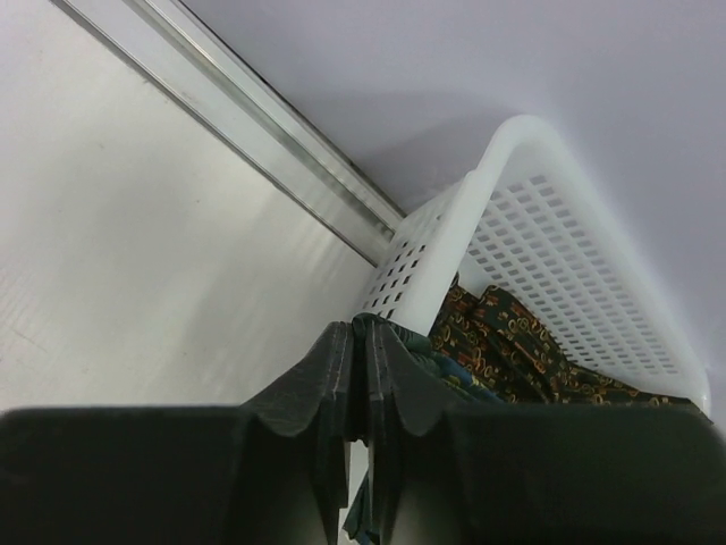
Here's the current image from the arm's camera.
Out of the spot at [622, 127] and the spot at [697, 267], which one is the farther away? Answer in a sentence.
Comparing the spot at [622, 127] with the spot at [697, 267], the object at greater depth is the spot at [697, 267].

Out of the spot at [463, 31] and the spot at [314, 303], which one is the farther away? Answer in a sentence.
Comparing the spot at [463, 31] with the spot at [314, 303], the object at greater depth is the spot at [314, 303].

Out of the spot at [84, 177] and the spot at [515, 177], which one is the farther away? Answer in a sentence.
Comparing the spot at [84, 177] with the spot at [515, 177], the object at greater depth is the spot at [515, 177].

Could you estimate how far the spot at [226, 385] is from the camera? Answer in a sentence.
The z-distance from the camera to the spot at [226, 385] is 23.6 cm.

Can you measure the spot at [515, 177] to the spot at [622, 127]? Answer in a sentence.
A straight line from the spot at [515, 177] to the spot at [622, 127] would be 5.8 cm long.

